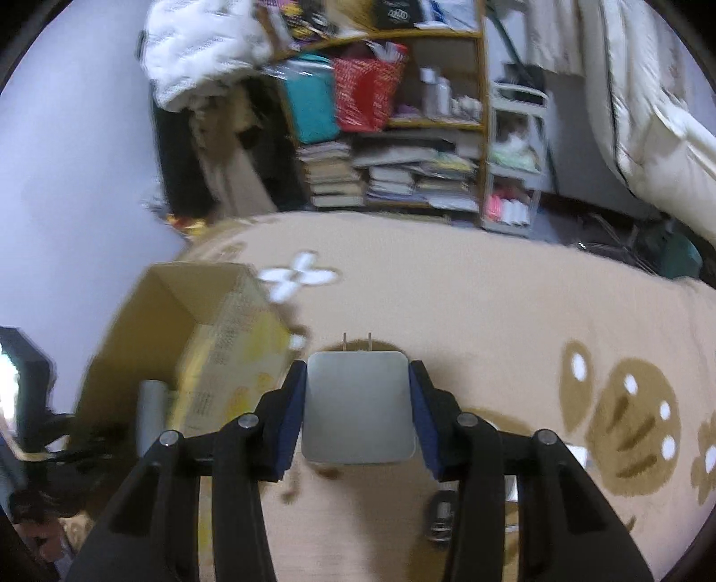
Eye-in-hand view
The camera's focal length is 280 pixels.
- box position in the image: <179, 323>
- pixel of the grey square charger: <357, 405>
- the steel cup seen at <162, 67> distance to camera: not in this picture
- the spot at <516, 344>-the spot at <218, 372> closer to camera: the spot at <218, 372>
- which nearer the spot at <236, 124> or the spot at <373, 327>: the spot at <373, 327>
